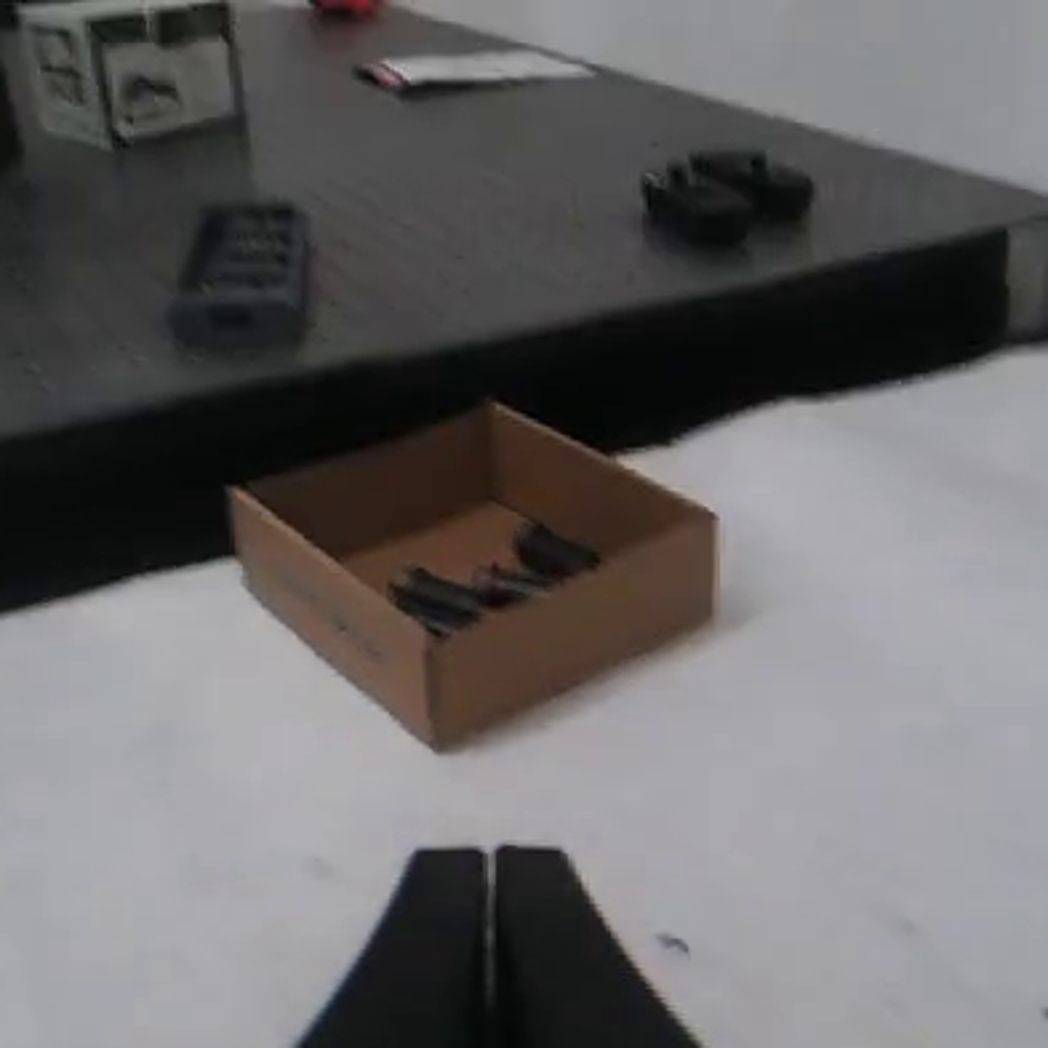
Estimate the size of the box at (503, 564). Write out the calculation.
Physical size ~ 17.5 cm
Edge pixels: (295, 633), (698, 501)
Size in the image = sqrt((698 - 295)**2 + (633 - 501)**2) = 424 px
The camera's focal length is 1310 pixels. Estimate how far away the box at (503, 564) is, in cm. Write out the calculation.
Depth = focal length * physical size / size in the image = 1310 * 17.5 / 424 = 54.1 cm
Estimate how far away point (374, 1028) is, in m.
0.085
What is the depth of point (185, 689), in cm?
52.6
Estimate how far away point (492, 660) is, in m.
0.490
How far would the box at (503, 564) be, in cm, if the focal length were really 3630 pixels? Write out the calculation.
Depth = focal length * physical size / size in the image = 3630 * 17.5 / 424 = 149.8 cm
